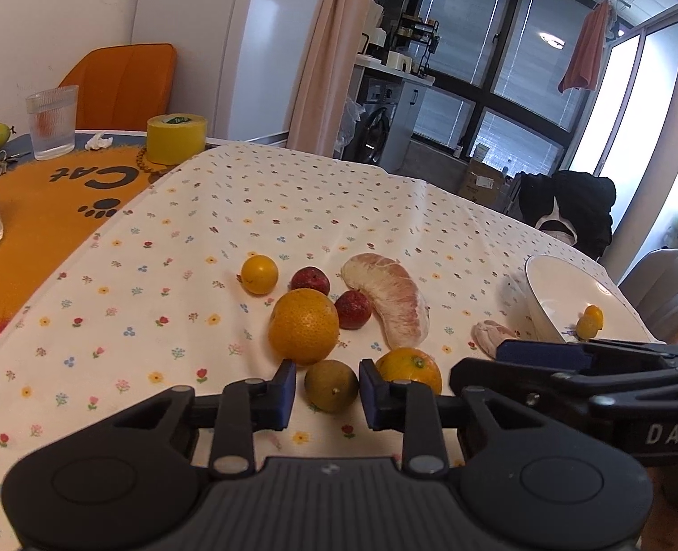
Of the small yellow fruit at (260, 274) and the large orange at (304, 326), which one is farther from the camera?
the small yellow fruit
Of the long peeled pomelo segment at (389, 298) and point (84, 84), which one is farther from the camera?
point (84, 84)
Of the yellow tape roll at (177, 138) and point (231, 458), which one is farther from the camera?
the yellow tape roll at (177, 138)
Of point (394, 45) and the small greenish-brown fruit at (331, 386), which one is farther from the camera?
point (394, 45)
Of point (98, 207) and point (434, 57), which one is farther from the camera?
point (434, 57)
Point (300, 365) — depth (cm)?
17 centimeters
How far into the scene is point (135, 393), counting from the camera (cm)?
14 centimeters
